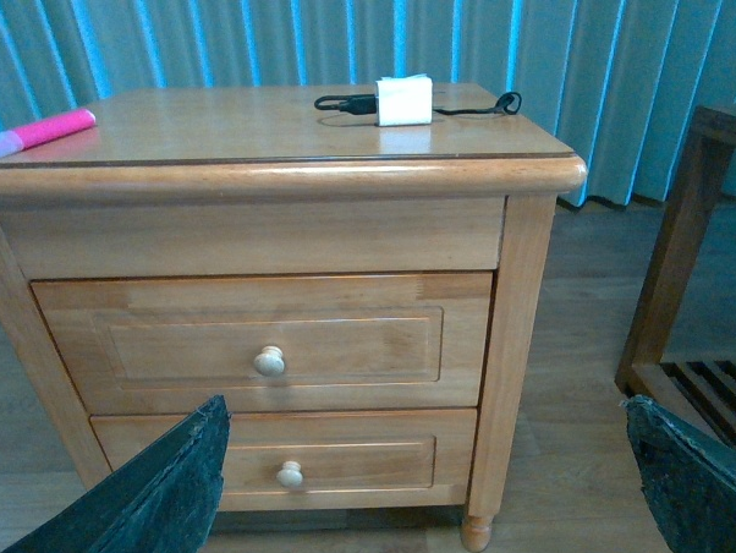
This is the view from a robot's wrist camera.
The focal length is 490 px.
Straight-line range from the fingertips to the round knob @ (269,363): thirty-three centimetres.
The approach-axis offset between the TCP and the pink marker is thirty-one centimetres.
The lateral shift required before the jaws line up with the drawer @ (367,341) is two centimetres to the left.
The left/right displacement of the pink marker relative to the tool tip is twenty-nine centimetres to the left.
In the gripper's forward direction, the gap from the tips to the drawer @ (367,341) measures twenty-seven centimetres.
